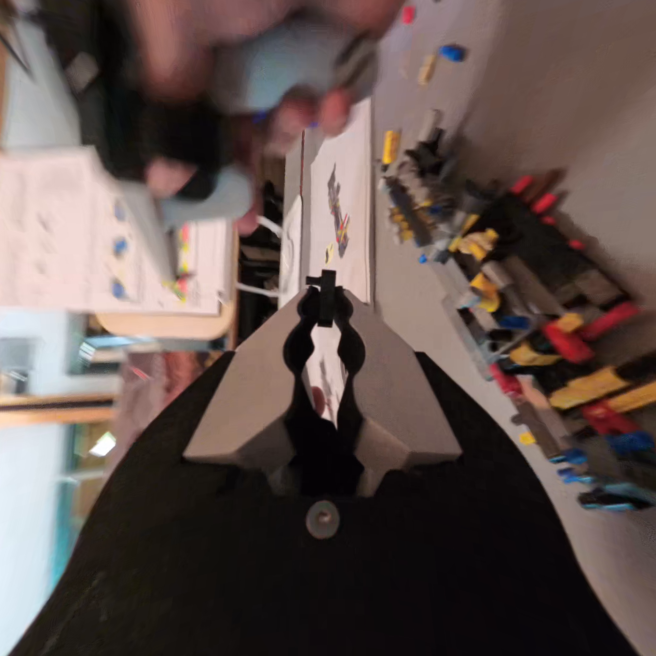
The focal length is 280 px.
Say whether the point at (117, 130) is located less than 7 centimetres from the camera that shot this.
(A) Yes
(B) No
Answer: (B)
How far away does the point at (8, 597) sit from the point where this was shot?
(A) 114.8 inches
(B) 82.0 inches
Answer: (A)
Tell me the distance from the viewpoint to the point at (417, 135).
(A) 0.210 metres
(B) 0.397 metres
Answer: (A)
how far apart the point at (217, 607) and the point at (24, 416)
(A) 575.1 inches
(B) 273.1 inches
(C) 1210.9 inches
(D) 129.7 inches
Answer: (D)
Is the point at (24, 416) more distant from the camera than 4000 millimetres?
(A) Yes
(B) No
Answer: (B)
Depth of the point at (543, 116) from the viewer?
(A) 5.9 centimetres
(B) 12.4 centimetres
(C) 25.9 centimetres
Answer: (B)
